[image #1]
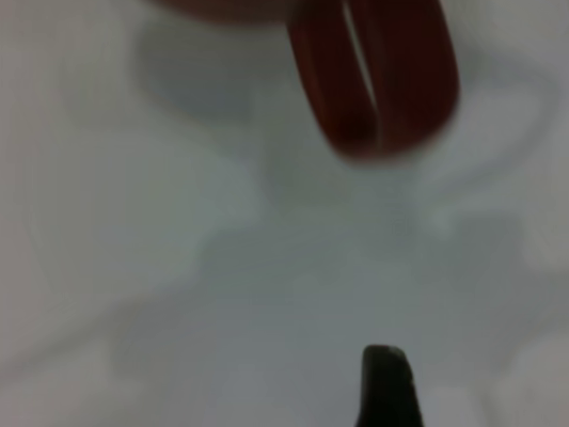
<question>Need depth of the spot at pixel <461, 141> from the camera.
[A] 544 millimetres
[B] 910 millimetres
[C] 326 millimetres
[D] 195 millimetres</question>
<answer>[D]</answer>
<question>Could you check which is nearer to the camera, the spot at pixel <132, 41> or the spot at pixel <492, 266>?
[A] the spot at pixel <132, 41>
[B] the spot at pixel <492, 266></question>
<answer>[A]</answer>
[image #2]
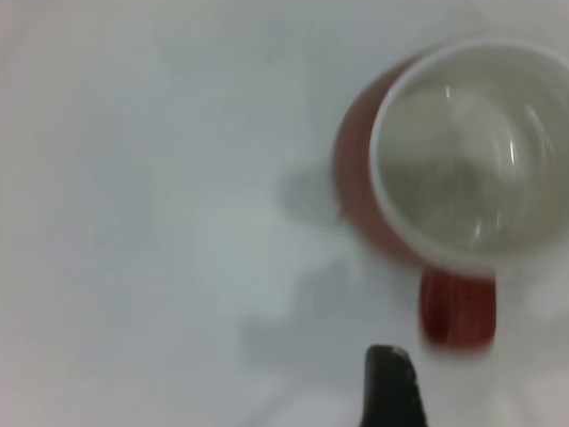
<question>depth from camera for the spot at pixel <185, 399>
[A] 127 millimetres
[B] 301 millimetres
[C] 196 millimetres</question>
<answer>[B]</answer>
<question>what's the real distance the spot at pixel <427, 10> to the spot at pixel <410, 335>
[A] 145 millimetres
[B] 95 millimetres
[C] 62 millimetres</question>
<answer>[A]</answer>
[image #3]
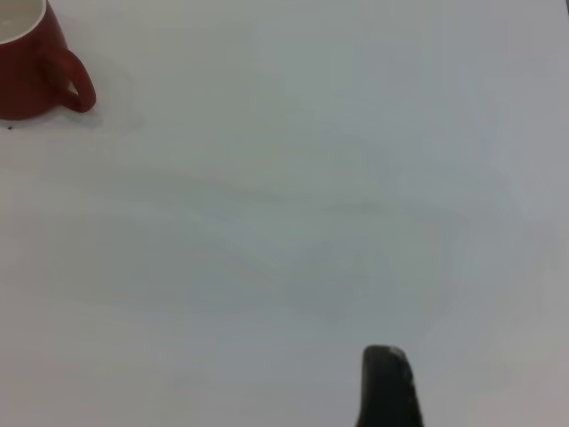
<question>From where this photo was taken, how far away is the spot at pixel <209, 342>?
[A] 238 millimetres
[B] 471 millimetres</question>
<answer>[B]</answer>
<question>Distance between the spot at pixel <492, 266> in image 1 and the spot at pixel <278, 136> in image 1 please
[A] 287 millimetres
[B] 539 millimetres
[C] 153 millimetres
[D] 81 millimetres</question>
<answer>[D]</answer>
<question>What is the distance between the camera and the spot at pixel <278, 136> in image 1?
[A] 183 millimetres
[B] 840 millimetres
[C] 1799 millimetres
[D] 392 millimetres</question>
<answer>[A]</answer>
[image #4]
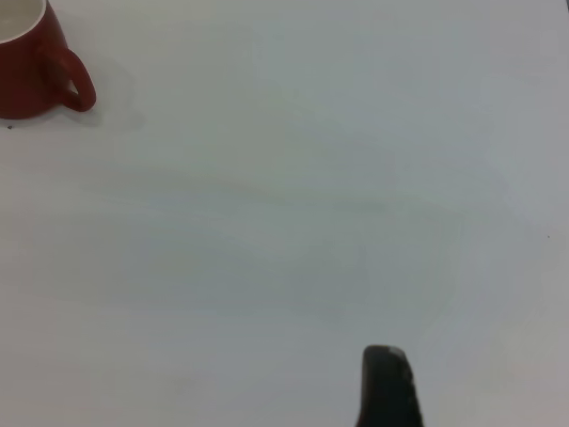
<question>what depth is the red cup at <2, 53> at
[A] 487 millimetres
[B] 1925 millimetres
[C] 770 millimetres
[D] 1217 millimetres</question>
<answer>[A]</answer>
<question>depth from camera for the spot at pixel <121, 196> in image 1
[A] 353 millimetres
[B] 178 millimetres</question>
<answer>[B]</answer>
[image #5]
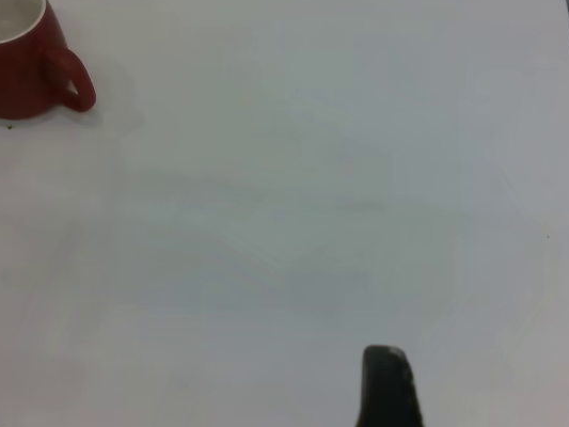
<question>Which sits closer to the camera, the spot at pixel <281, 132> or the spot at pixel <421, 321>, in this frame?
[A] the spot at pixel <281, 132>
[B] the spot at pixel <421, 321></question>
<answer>[B]</answer>
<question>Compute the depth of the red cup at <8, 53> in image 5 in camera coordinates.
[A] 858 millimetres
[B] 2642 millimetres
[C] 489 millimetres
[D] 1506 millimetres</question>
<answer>[C]</answer>
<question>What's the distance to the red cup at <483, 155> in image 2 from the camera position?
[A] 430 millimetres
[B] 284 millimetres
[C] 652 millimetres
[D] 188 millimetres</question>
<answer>[B]</answer>
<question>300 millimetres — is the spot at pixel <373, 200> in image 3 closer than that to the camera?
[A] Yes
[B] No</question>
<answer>[B]</answer>
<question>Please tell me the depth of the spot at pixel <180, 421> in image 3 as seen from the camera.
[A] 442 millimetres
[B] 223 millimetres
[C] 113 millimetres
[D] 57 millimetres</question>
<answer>[A]</answer>
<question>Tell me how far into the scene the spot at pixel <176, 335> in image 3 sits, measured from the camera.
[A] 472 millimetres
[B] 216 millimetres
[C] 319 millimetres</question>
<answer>[A]</answer>
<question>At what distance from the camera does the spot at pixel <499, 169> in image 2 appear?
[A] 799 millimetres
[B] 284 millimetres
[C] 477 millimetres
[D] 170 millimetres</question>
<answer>[B]</answer>
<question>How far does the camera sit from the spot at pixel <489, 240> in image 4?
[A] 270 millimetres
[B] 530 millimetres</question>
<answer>[B]</answer>
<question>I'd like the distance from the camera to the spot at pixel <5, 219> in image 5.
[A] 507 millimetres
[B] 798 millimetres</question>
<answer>[A]</answer>
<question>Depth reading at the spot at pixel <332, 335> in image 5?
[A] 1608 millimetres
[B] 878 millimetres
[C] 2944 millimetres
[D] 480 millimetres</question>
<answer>[D]</answer>
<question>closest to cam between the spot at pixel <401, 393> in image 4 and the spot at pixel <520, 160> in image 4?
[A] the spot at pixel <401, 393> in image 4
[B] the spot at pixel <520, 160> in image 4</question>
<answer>[A]</answer>
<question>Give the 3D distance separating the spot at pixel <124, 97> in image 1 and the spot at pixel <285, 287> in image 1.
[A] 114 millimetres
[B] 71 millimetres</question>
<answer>[B]</answer>
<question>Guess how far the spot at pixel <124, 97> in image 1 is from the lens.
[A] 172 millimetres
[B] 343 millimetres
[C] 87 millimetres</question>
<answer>[A]</answer>
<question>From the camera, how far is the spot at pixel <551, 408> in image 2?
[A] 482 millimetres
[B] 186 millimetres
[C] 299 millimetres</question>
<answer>[C]</answer>
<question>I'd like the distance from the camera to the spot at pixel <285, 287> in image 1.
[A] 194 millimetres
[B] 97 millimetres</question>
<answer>[A]</answer>
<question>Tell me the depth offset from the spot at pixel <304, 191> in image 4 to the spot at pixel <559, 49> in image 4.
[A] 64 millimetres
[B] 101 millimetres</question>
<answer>[B]</answer>
